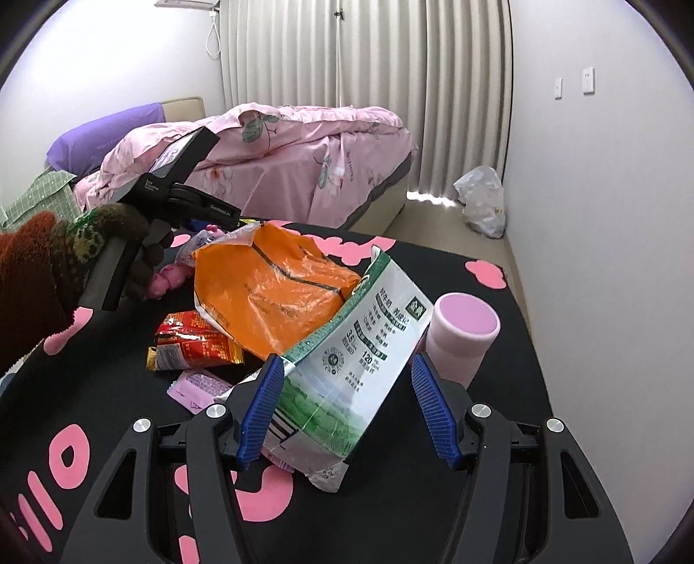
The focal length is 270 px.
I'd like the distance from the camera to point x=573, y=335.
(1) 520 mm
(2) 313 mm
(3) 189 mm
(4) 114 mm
(1)
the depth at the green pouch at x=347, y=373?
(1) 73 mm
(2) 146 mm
(2)
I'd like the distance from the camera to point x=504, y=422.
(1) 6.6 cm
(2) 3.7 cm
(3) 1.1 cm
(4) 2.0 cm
(1)
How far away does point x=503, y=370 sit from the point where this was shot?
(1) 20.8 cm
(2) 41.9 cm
(1)
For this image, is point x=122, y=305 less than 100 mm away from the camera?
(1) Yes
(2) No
(2)
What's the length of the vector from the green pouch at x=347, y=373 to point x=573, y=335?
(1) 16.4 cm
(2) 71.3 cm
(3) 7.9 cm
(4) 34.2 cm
(2)
